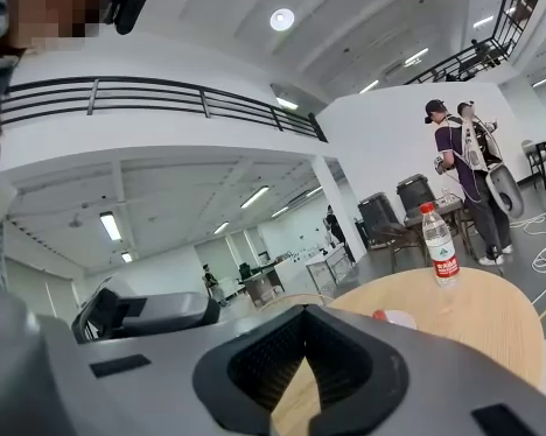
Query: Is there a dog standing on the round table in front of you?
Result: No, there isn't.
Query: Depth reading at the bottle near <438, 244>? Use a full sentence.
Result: Looking through the camera, the bottle near <438, 244> is about 0.28 m away.
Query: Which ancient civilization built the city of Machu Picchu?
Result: The Inca.
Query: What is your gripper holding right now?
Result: My gripper doesn't appear to be holding anything.
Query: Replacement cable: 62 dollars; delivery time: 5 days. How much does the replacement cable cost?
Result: The replacement cable costs 62 dollars.
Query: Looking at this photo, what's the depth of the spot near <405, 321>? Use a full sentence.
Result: From the viewpoint of this photo, the spot near <405, 321> is 0.28 m away.
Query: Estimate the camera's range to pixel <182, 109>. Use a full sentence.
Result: The estimated depth of pixel <182, 109> from the camera is 2.11 m.
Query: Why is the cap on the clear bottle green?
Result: The cap on the bottle is actually red, not green.
